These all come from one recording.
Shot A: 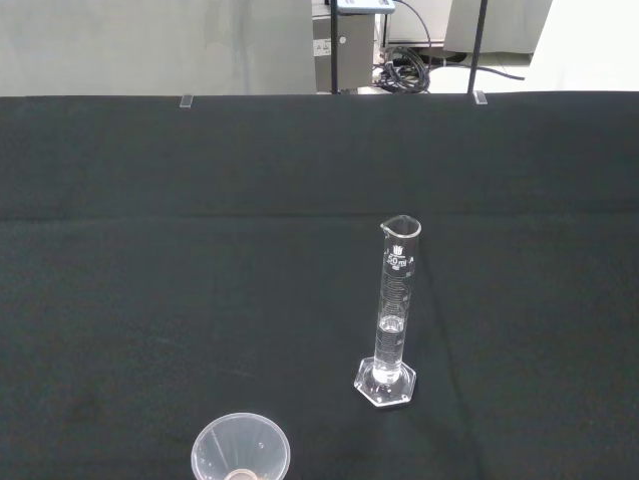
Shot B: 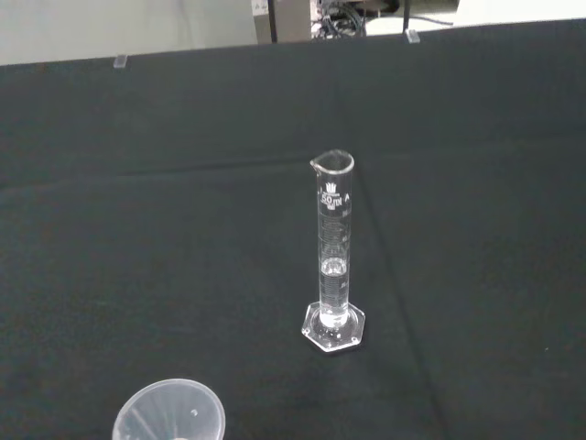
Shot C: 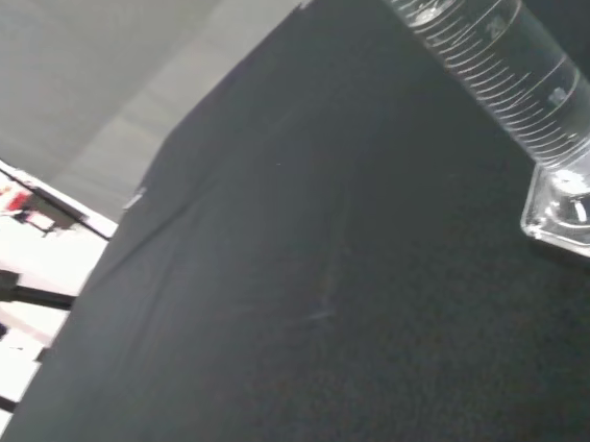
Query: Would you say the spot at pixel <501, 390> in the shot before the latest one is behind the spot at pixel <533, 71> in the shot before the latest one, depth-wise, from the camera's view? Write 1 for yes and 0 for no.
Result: 0
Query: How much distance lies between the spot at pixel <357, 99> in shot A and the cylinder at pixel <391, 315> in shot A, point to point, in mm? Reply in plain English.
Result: Close to 600 mm.
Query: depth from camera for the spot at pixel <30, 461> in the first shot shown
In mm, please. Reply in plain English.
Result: Approximately 538 mm.
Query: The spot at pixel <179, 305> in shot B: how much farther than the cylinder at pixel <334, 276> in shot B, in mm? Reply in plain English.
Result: Estimated 90 mm.
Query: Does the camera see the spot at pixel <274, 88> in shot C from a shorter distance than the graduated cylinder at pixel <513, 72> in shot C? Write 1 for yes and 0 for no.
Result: 0
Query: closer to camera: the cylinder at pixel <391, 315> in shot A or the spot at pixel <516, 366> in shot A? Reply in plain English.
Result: Looks like the cylinder at pixel <391, 315> in shot A.
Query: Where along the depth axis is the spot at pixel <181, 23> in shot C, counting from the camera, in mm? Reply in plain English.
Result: I'd say 1594 mm.
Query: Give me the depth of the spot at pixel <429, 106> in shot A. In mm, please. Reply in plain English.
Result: 1030 mm or so.
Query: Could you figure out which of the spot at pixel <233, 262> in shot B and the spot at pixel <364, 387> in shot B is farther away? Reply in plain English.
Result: The spot at pixel <233, 262> in shot B, I'd say.
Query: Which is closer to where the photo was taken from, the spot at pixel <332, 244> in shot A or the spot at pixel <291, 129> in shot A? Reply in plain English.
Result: The spot at pixel <332, 244> in shot A, I think.
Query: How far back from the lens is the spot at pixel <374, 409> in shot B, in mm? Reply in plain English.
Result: Somewhere near 472 mm.
